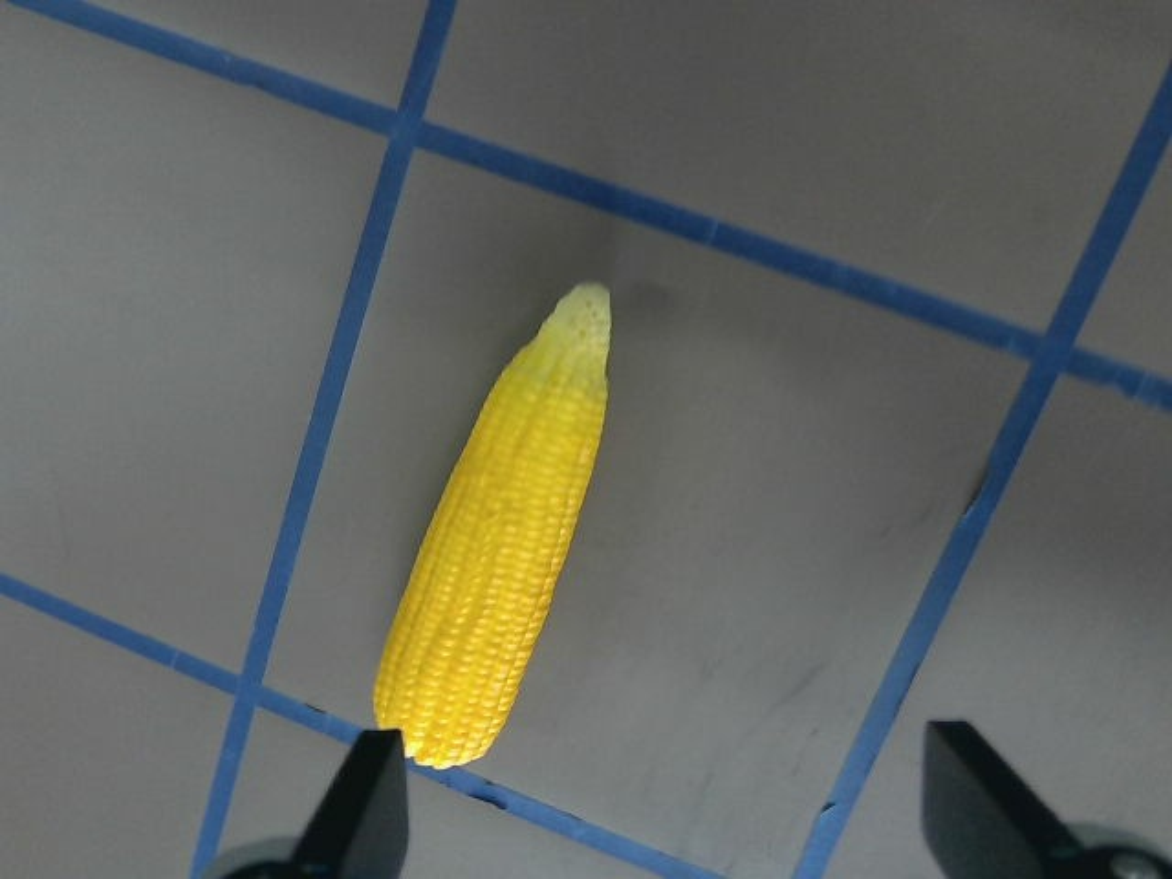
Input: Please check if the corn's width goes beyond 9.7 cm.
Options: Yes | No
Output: No
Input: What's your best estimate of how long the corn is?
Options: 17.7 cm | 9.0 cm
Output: 17.7 cm
